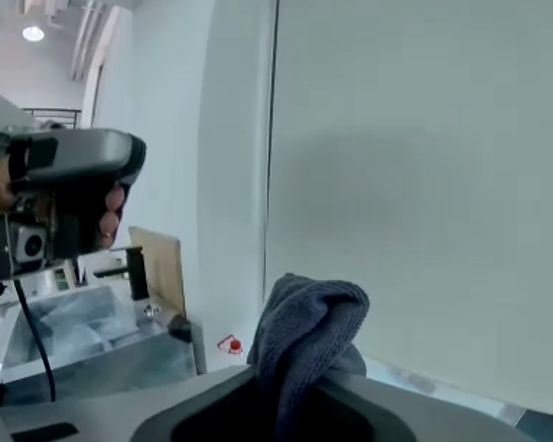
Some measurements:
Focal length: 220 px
Q1. Compute the norm of the vector from the grey-blue cloth at <308, 322> to the spot at <472, 197>. Use inches. Say it as you would aloud.
A1. Seventeen inches

Q2. Can you measure the spot at <402, 227> to the spot at <355, 384> in inches? Say it as you would aloud.
A2. Sixteen inches

Q3. Does the grey-blue cloth at <308, 322> lie beyond 1.7 inches of the camera? Reply YES or NO.
A3. YES

Q4. Give the depth of the spot at <472, 197> relative to the camera. Use inches. Say it as you would aloud.
A4. Thirteen inches

Q5. Say the depth of the spot at <402, 227>. Use inches. Say it as you would aloud.
A5. Sixteen inches

Q6. How far from the spot at <224, 143> is the spot at <363, 382> in inches? Say it as you would aloud.
A6. Twenty-three inches

Q7. The spot at <224, 143> or the spot at <363, 382>, farther from camera?
A7. The spot at <224, 143>

Q8. Which is the more faraway one, the spot at <241, 208> or the spot at <383, 344>?
A8. The spot at <241, 208>

